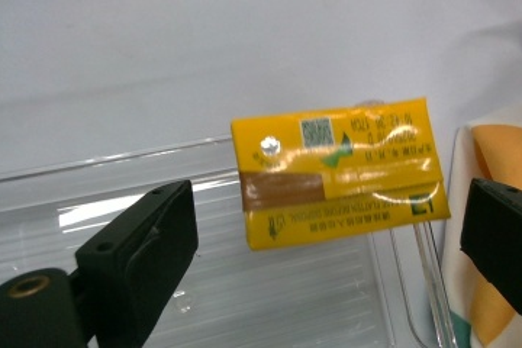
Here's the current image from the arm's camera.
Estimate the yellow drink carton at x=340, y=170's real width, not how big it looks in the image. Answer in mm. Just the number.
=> 45
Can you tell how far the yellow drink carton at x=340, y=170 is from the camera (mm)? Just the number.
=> 111
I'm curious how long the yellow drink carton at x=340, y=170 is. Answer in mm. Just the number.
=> 72
